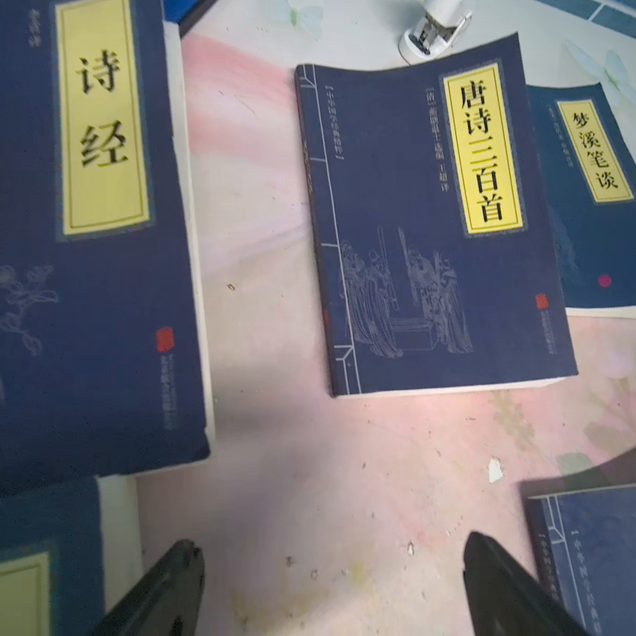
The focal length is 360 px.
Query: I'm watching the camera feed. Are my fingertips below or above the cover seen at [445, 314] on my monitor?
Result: Below
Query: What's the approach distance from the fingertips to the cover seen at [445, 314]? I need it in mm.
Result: 100 mm
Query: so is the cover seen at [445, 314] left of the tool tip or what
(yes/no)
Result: No
